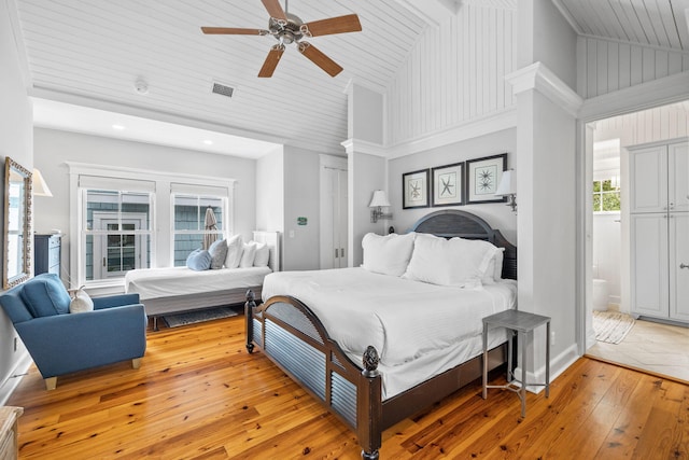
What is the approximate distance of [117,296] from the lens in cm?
322

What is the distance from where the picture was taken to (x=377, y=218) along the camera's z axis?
4523 millimetres

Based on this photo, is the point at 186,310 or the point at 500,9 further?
the point at 186,310

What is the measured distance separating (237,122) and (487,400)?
14.5 ft

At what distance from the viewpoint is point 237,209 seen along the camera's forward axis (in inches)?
229

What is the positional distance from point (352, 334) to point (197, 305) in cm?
322

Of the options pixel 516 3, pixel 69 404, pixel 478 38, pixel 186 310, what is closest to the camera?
pixel 69 404

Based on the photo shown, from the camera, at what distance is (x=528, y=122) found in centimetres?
248

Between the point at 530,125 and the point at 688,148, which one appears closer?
the point at 530,125

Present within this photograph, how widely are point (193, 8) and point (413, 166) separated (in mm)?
2997

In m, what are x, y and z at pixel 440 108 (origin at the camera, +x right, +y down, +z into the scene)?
(1.19, -1.50, 3.87)

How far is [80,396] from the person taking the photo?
2.39 metres

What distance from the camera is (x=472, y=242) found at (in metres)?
2.83

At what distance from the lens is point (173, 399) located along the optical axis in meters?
2.35

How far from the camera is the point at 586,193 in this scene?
302 centimetres

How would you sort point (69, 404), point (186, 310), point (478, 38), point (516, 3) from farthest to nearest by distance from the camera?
1. point (186, 310)
2. point (478, 38)
3. point (516, 3)
4. point (69, 404)

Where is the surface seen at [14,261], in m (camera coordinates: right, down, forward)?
(-2.69, 0.25, 2.56)

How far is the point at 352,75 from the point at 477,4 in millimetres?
1630

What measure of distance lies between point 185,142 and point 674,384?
6.27 meters

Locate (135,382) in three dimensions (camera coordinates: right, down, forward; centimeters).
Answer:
(-173, 127, 260)

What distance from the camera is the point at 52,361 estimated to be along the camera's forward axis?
245 cm

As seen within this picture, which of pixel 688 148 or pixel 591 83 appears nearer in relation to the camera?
pixel 591 83

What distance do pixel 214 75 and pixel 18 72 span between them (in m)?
1.73
